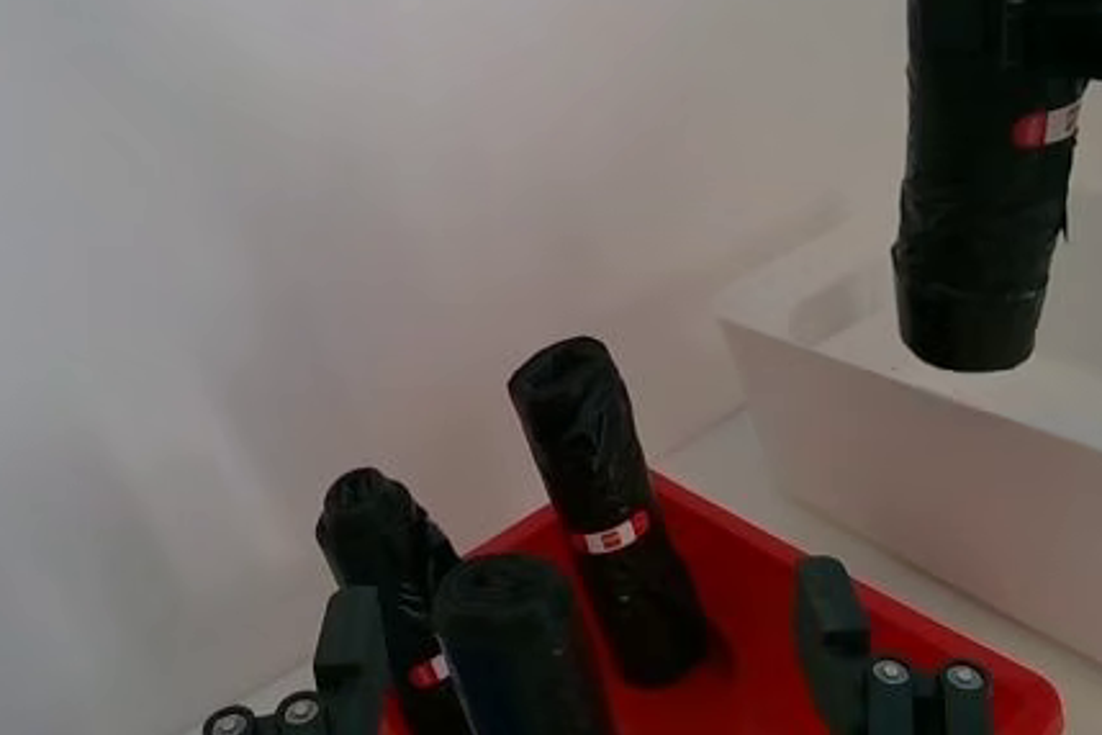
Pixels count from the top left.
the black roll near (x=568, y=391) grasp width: 40 millimetres
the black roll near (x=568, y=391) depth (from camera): 396 millimetres
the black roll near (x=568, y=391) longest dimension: 158 millimetres
